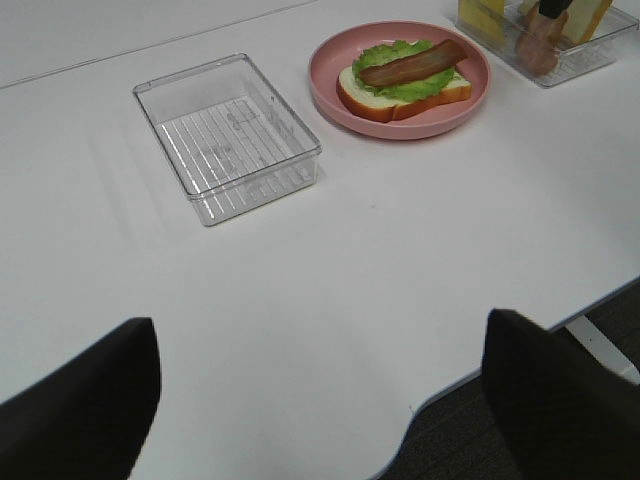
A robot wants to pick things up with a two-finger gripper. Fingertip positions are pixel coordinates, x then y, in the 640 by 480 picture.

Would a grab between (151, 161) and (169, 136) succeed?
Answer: No

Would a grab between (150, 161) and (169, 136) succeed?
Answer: No

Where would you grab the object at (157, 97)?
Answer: [[141, 156], [182, 147]]

